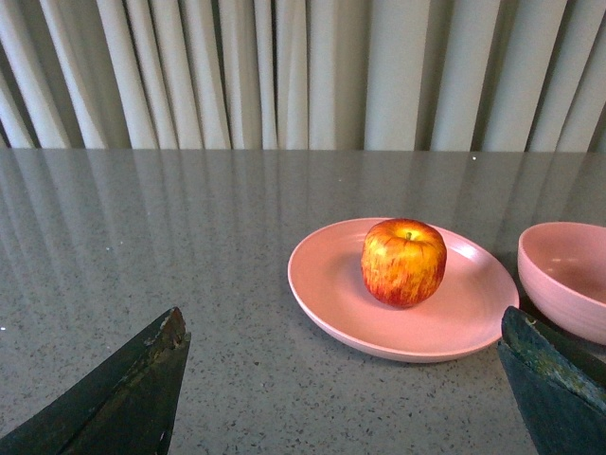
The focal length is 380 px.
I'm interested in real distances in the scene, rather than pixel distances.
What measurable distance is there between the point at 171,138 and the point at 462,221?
53.3 centimetres

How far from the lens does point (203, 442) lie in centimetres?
22.3

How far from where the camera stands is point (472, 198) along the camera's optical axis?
0.539 meters

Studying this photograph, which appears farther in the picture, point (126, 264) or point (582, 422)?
point (126, 264)

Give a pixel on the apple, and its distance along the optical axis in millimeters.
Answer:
(404,263), 289 millimeters

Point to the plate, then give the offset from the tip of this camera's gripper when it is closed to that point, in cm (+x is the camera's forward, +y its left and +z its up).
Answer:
(331, 293), offset (23.7, -1.7, -3.3)

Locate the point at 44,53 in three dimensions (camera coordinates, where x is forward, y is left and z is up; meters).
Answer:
(0.644, 0.445, 0.309)

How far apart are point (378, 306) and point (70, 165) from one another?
0.597 metres

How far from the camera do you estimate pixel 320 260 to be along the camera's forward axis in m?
0.375

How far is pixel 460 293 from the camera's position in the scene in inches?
13.36

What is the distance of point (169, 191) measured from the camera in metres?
0.554

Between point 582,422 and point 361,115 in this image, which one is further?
point 361,115

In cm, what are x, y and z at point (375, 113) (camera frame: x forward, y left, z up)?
(69.8, -13.5, 22.1)

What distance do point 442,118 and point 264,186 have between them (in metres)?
0.377

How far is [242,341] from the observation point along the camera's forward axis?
0.295 metres

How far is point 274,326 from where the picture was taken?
0.309 m

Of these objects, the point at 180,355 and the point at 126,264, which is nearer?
the point at 180,355

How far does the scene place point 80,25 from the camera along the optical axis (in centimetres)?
62.1

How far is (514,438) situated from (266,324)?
18.6cm
